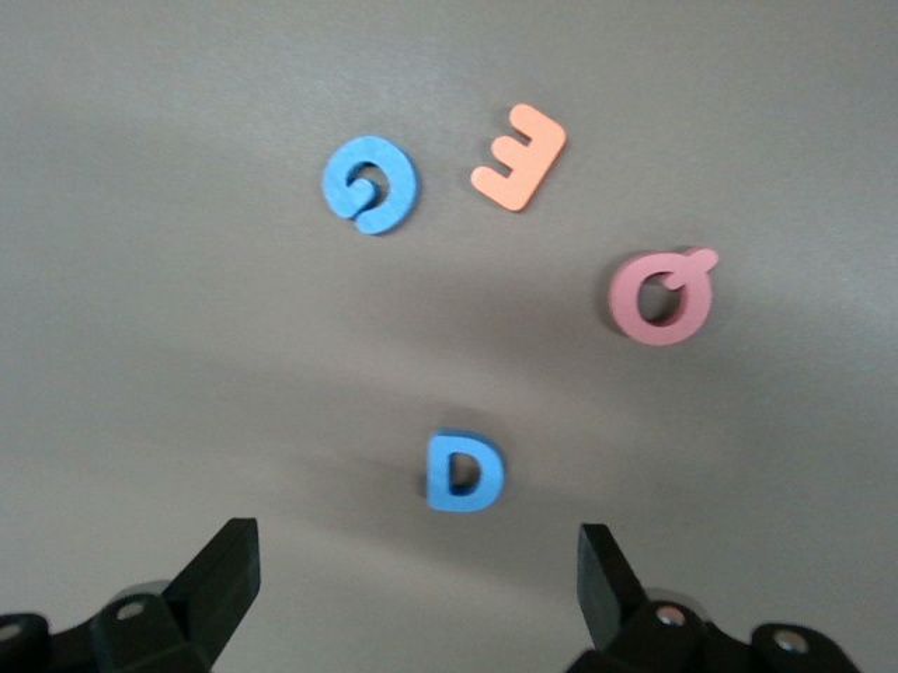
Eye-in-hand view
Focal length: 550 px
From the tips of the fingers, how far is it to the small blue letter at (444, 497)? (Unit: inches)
The fingertips are 1.8 inches from the small blue letter at (444, 497).

